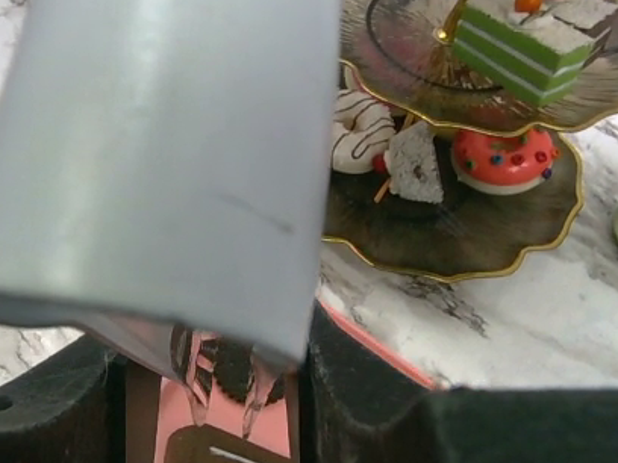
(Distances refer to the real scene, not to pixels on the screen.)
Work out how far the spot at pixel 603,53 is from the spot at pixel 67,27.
roughly 345 millimeters

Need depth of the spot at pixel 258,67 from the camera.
roughly 79 millimeters

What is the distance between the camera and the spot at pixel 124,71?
roughly 69 millimeters

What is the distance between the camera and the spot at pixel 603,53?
roughly 346 millimeters

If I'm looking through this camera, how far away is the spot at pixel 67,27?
roughly 72 millimeters

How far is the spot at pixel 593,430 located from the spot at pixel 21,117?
roughly 66 millimeters

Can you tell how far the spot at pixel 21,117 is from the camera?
roughly 69 millimeters

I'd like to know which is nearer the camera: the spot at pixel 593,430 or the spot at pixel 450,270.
the spot at pixel 593,430

